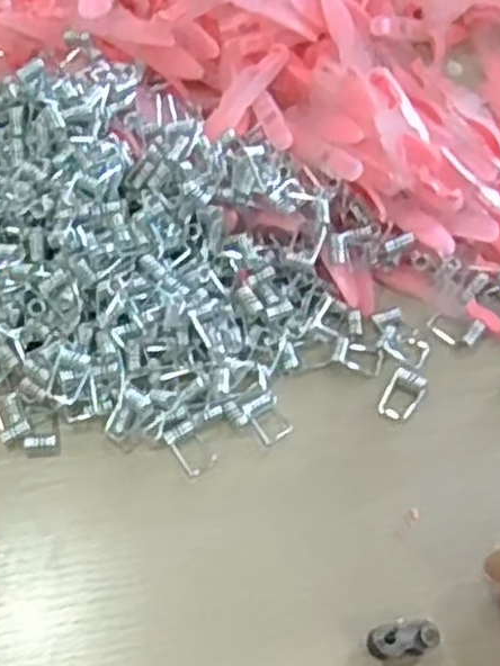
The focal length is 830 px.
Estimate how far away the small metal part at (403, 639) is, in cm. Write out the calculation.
Endpoints: (365, 644), (440, 634)
Physical size ≈ 2.7 cm
Size in the image = √((440 - 365)² + (644 - 634)²) = 76 px
Depth = focal length · physical size / size in the image = 830 · 2.7 / 76 = 29.5 cm
